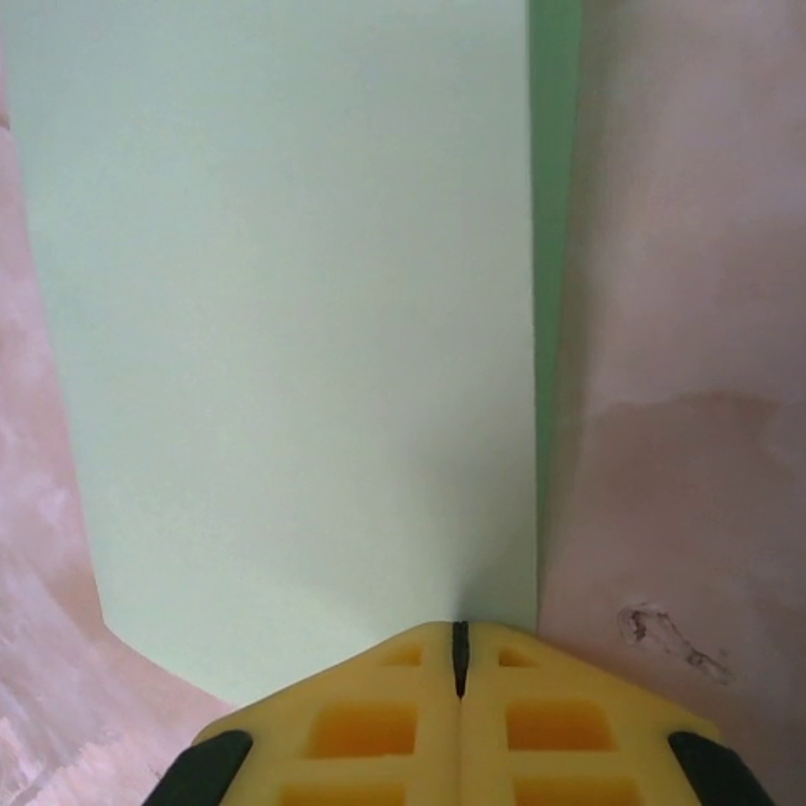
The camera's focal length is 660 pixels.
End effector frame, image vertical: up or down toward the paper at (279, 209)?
up
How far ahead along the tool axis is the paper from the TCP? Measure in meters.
0.024 meters
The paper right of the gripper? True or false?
false
